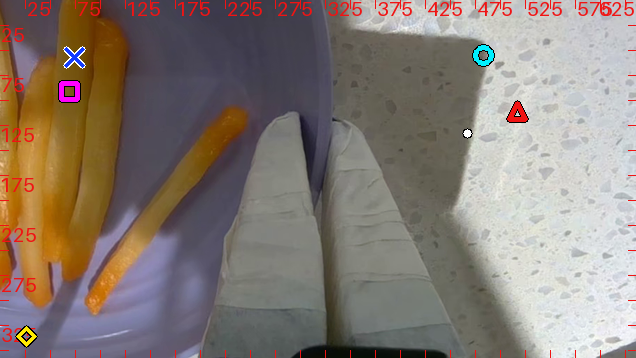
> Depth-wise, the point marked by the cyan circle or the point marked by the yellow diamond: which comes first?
The point marked by the cyan circle.
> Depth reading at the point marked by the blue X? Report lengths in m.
0.125 metres.
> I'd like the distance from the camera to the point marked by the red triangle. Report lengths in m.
0.135 metres.
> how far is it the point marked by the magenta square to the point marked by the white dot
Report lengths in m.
0.121 metres.
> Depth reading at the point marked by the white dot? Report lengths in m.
0.139 metres.
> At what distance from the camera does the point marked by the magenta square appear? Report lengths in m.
0.129 metres.
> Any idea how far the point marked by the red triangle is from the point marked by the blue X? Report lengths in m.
0.131 metres.
